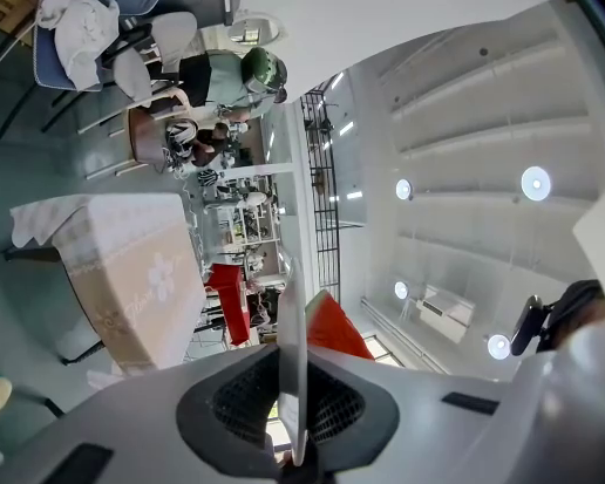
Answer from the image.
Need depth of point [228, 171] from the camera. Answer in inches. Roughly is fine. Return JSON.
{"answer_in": 172}

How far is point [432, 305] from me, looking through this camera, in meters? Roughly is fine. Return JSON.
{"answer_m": 3.80}

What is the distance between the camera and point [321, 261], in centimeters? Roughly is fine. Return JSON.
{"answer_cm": 588}

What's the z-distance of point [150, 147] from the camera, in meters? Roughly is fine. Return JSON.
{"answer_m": 0.83}

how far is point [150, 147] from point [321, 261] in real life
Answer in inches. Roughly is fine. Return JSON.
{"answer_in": 215}

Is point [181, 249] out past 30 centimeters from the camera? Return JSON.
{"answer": true}

